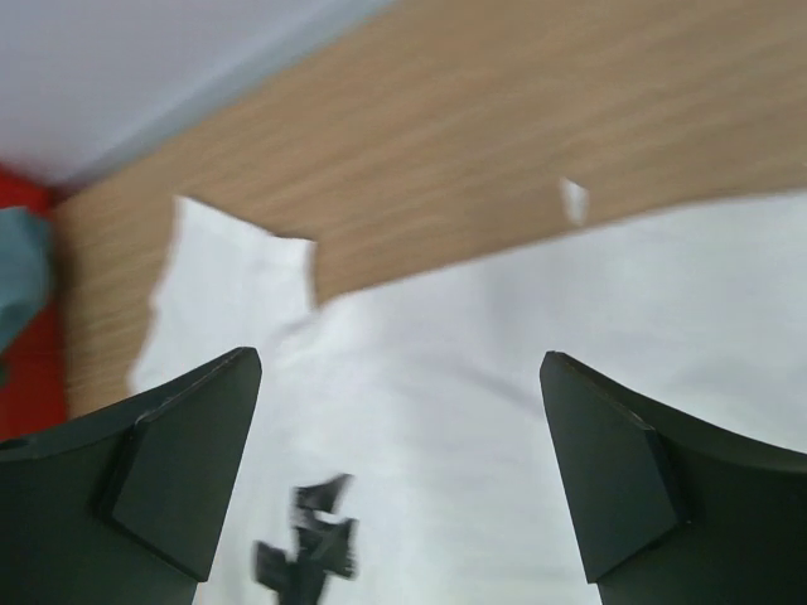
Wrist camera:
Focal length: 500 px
gap fingertips the cloth at (401,387) = 22.1 cm
gap fingertips the small white scrap = 21.7 cm
